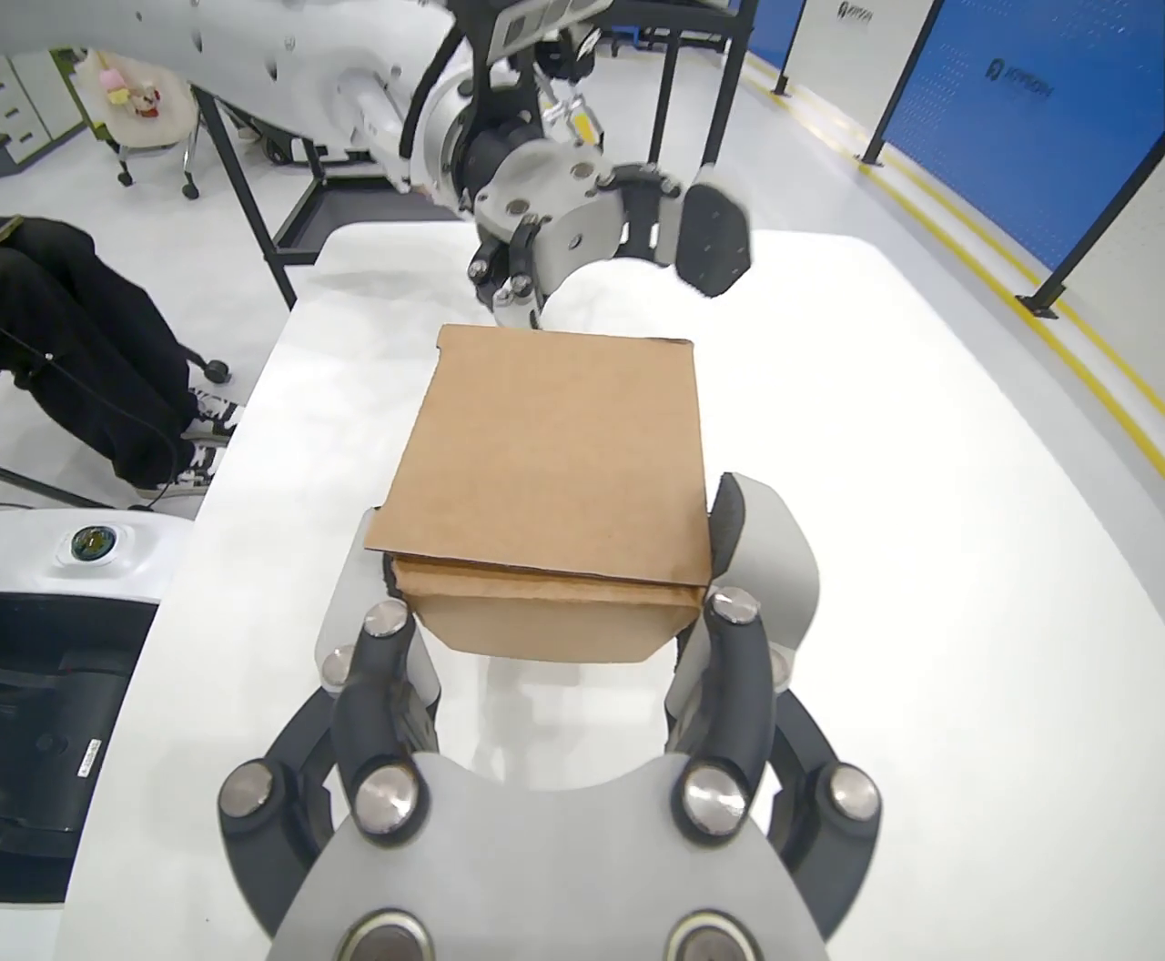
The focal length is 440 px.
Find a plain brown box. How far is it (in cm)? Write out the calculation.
Position in the image: (540, 521)
Endpoints: (392, 483), (705, 507)
Span in the image = sqrt((705 - 392)^2 + (507 - 483)^2) = 314 px
Actual span: about 7.3 cm
Depth = focal length * actual span / span in the image = 440 * 7.3 / 314 = 10.2 cm
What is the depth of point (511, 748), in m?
0.197
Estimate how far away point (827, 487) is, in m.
0.284
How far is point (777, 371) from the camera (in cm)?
34.6
